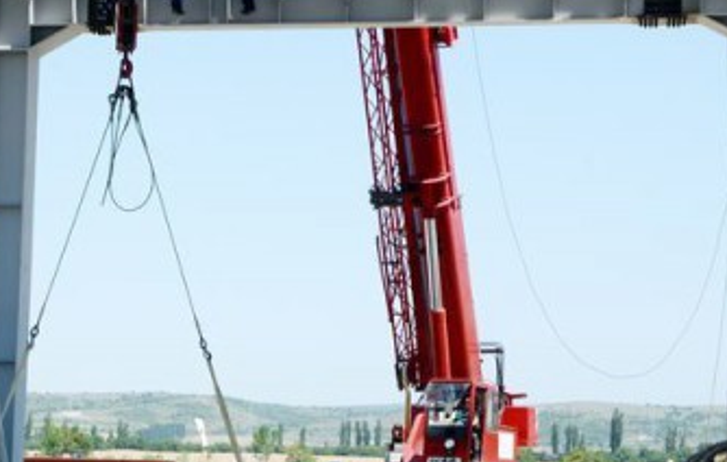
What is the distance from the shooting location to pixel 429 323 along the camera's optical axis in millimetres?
31653

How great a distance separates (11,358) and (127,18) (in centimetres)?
461

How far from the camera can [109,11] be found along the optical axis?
2606 cm

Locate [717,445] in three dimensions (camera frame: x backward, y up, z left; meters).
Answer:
(-15.64, -1.65, -2.72)

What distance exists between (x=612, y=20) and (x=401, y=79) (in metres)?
5.40

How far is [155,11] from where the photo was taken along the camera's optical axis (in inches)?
1049

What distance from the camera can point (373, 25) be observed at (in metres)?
26.2

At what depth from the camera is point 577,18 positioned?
25.7 metres

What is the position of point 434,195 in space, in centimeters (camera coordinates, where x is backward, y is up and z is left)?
(-3124, 56, -109)

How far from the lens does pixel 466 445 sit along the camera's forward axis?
3064cm

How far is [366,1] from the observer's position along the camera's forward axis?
2628cm

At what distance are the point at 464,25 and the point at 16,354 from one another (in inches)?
282

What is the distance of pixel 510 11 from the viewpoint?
85.2ft

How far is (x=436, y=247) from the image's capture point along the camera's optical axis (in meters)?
31.5

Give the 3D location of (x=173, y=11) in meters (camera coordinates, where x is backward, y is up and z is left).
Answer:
(-26.34, 2.88, 2.51)

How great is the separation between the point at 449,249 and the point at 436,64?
2.94 metres
